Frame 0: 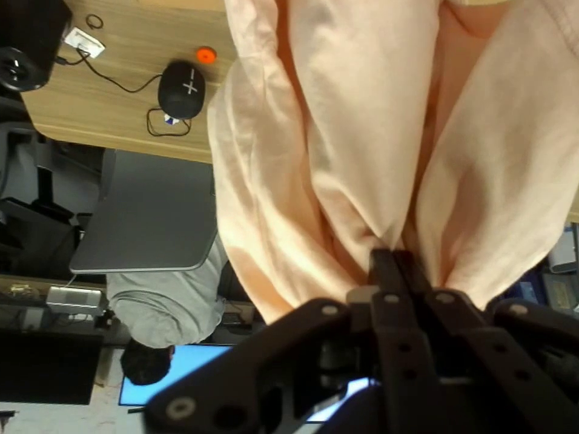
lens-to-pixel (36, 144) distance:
1.7 meters
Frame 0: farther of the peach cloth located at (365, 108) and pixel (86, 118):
pixel (86, 118)
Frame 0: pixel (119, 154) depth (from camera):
1.7 meters
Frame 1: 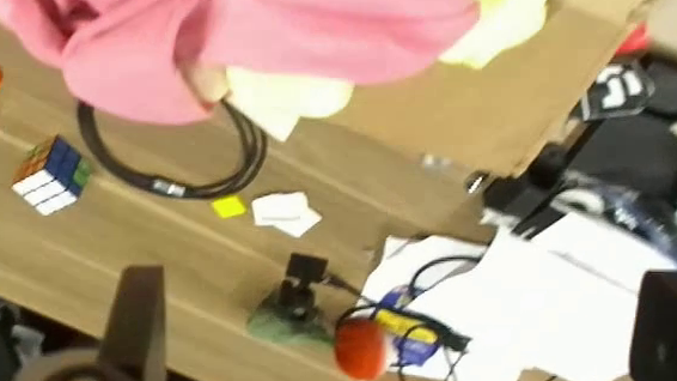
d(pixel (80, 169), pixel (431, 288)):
0.4 meters
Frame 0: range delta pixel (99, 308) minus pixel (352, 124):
2.2 meters
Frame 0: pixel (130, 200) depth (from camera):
1.6 meters
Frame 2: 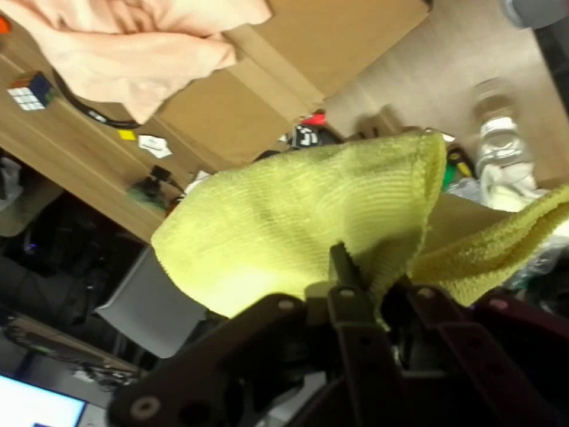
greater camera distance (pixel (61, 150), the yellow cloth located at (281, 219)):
pixel (61, 150)
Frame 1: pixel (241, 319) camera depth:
1.2 meters
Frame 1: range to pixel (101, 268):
1.2 meters
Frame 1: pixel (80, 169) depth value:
1.0 meters
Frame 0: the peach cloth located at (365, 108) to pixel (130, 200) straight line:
1.6 meters
